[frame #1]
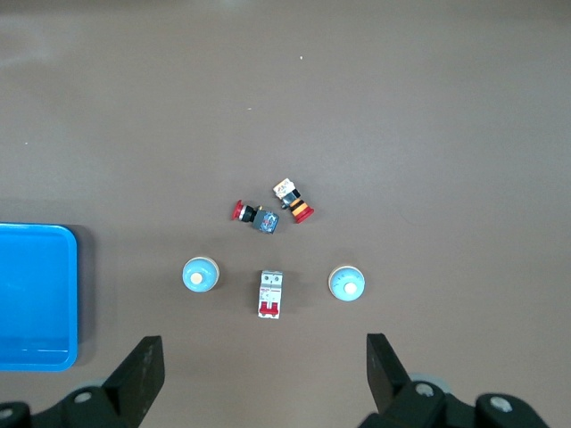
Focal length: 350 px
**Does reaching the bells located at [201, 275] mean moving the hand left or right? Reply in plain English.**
Relative to the gripper, the bells located at [201, 275] is on the left.

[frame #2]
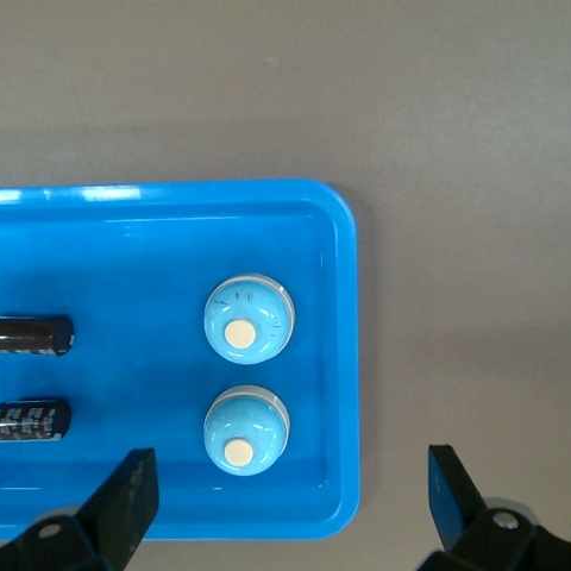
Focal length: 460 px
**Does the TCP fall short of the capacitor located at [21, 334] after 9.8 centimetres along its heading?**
yes

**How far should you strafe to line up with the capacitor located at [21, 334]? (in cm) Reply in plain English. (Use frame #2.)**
The arm's lateral step to align the jaws with the capacitor located at [21, 334] is 19.8 centimetres to the left.

